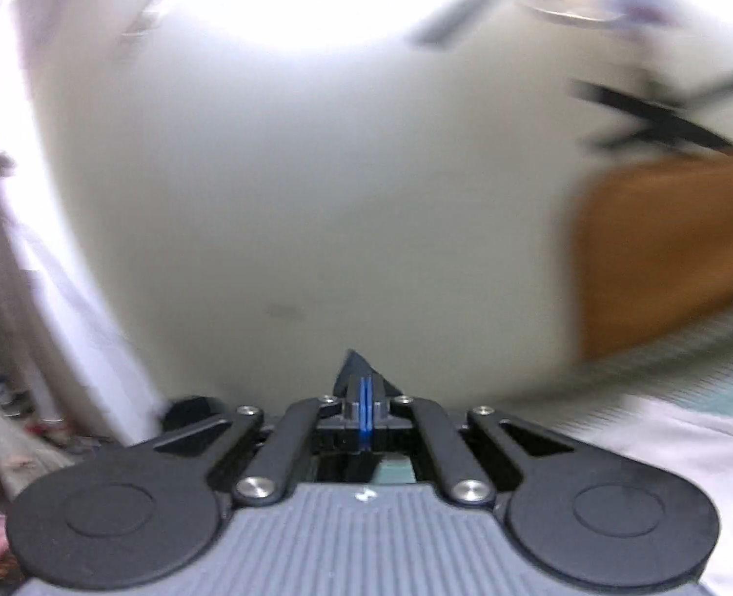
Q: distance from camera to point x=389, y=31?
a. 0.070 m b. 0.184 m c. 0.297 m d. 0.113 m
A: c.
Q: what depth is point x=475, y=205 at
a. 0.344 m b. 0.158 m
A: a.
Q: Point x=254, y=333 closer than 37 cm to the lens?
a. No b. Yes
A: a.
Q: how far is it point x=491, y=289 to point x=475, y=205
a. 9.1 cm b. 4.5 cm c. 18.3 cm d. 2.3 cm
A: a.
